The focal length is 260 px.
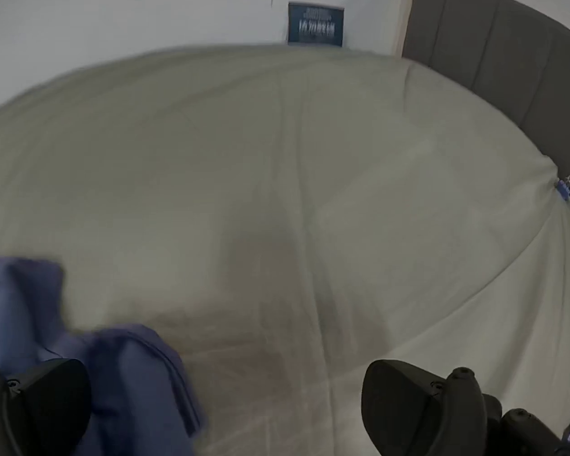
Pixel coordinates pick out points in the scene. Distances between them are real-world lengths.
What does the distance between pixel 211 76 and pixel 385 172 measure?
305 mm

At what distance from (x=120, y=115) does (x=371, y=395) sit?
1.220 ft

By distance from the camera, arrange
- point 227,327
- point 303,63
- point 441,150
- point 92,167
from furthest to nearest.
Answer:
point 303,63 → point 441,150 → point 92,167 → point 227,327

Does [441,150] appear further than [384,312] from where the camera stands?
Yes

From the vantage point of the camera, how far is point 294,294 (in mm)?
150

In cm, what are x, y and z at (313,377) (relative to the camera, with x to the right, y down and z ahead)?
(1.9, 7.9, 12.3)

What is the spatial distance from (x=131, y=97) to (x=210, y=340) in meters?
0.364

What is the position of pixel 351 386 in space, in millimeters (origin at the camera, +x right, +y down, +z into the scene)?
(41, 84, 122)

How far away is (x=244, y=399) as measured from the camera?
111mm

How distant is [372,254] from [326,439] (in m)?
0.119

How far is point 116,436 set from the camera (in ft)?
0.259

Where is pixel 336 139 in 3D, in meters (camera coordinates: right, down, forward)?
(0.056, -0.090, 0.254)

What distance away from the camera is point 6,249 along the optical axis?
0.429 ft

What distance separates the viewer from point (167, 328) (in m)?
0.126

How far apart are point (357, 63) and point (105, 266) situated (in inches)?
22.68

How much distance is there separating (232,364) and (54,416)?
9.2cm

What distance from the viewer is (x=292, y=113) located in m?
0.280

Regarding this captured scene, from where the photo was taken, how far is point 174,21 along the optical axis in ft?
1.752

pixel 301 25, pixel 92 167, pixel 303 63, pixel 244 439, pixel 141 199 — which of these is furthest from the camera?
pixel 301 25

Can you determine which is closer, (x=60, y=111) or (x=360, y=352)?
(x=360, y=352)

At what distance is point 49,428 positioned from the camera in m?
0.035

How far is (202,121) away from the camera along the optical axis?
258 millimetres

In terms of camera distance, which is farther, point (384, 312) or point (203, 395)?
point (384, 312)
